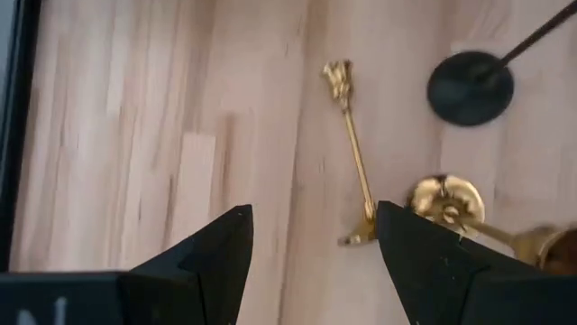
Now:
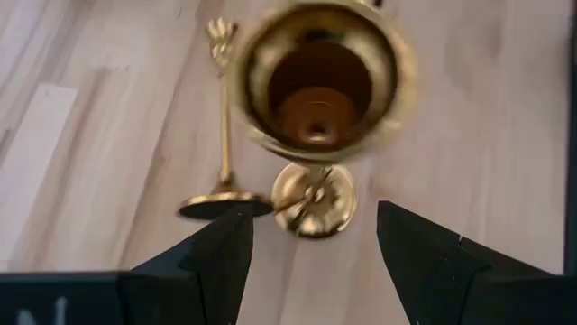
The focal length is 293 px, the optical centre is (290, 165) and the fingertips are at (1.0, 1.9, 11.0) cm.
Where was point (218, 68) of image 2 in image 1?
[340, 106]
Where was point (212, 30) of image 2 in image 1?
[330, 75]
